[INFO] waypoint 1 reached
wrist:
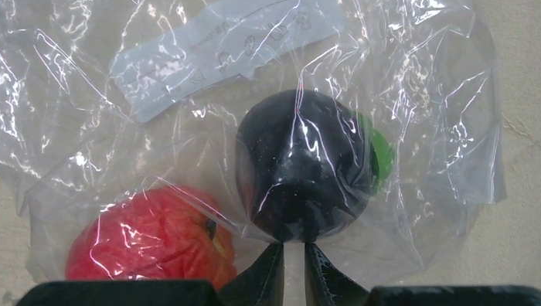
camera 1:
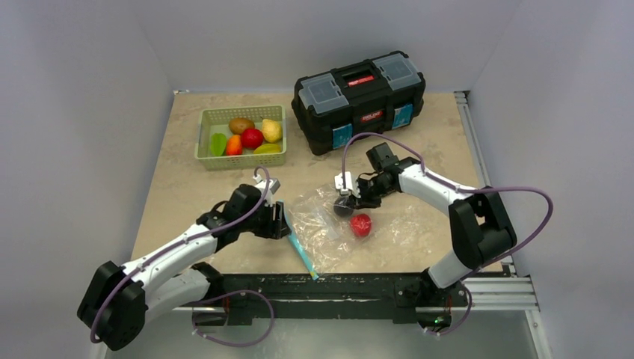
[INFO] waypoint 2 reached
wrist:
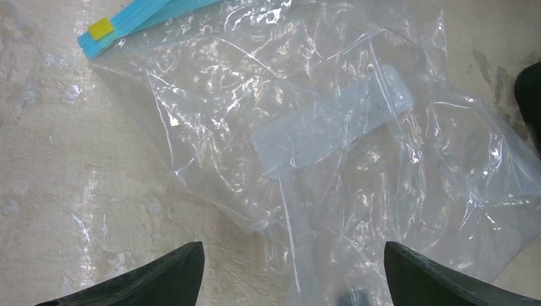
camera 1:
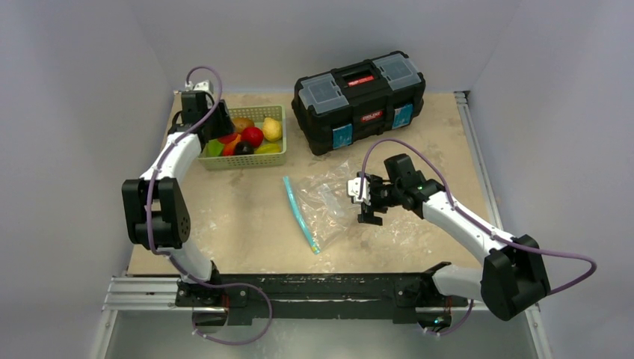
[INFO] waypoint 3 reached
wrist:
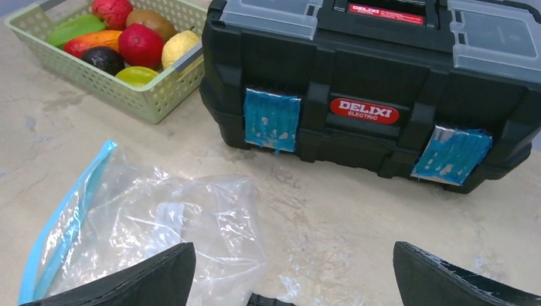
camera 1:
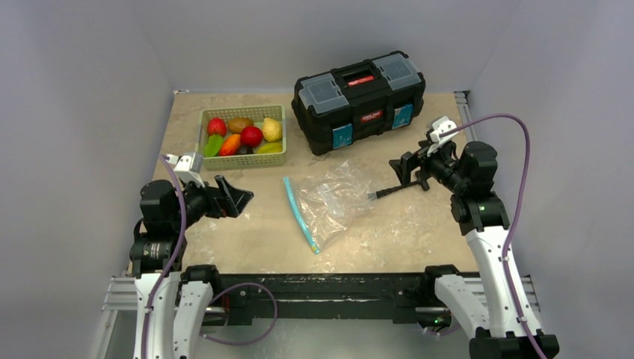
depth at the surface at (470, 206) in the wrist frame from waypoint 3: 46.5cm
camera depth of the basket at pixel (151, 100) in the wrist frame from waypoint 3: 50.3cm
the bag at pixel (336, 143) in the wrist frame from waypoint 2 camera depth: 25.0cm
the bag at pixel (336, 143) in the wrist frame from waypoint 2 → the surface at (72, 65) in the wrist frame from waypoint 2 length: 18.4cm
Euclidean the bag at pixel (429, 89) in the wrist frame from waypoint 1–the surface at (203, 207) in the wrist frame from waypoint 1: 13.5cm
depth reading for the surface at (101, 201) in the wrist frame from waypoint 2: 21.9cm
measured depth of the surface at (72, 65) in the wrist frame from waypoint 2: 22.5cm
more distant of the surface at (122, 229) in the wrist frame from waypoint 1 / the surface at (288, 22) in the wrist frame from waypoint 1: the surface at (288, 22) in the wrist frame from waypoint 1
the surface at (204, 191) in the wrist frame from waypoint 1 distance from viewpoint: 18.0cm
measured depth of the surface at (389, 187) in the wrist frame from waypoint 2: 25.4cm
